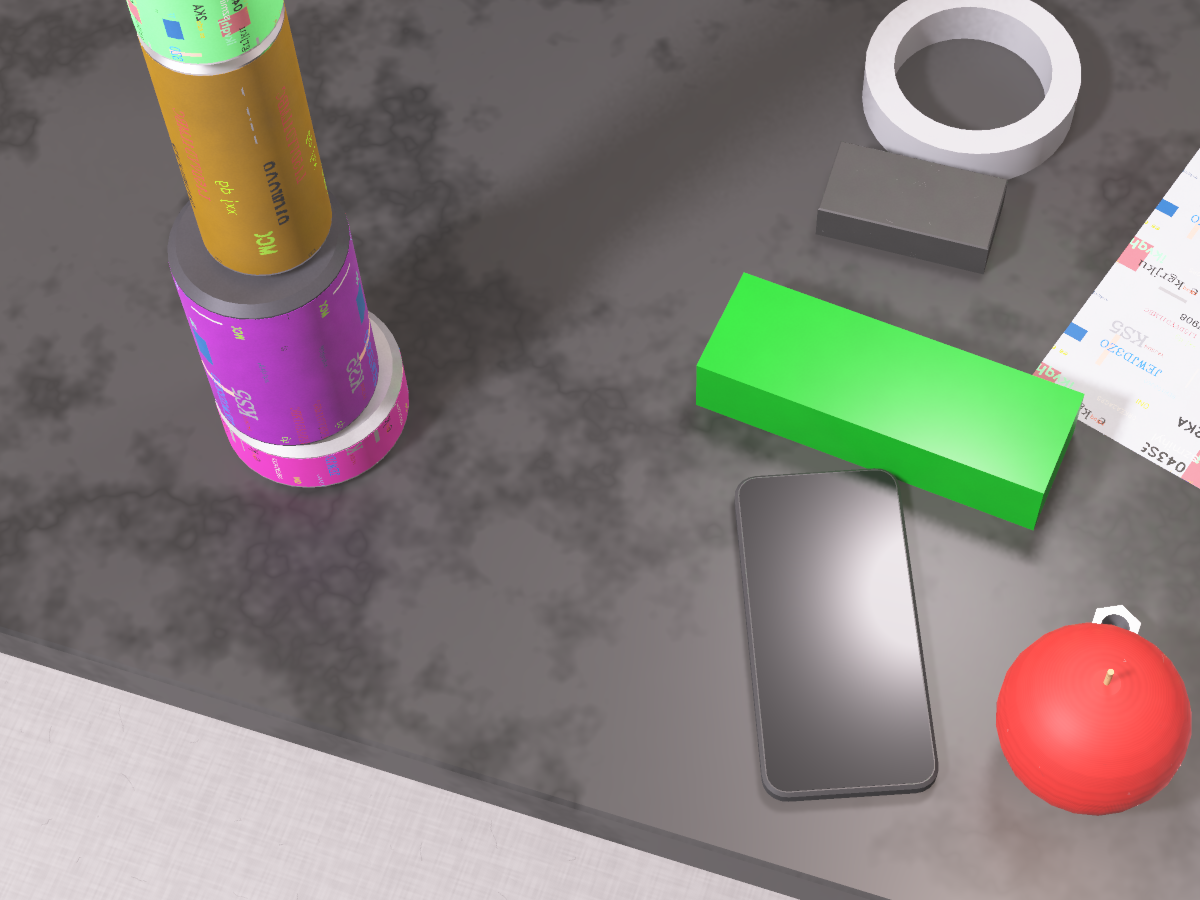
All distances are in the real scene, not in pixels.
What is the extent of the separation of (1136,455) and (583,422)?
24.9 centimetres

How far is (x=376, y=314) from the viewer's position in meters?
1.085

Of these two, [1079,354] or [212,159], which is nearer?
[212,159]

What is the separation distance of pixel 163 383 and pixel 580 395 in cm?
19.4

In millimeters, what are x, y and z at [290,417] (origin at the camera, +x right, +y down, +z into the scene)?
(-132, -14, 984)

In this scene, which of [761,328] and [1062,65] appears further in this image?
[1062,65]

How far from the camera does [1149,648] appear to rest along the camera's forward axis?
0.920m

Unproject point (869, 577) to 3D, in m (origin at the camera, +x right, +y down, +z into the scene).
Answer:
(0.117, 0.055, 0.999)

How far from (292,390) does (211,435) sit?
0.338 feet

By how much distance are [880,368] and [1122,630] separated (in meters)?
0.167

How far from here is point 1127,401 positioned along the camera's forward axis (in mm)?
1047

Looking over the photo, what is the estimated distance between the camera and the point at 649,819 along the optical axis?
0.956 m

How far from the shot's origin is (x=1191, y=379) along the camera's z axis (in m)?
1.052

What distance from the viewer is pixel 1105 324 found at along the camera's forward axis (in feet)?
3.504

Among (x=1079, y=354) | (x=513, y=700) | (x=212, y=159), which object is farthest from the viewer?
(x=1079, y=354)

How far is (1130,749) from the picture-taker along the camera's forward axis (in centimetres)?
89.7

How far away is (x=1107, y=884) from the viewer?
93.6 centimetres
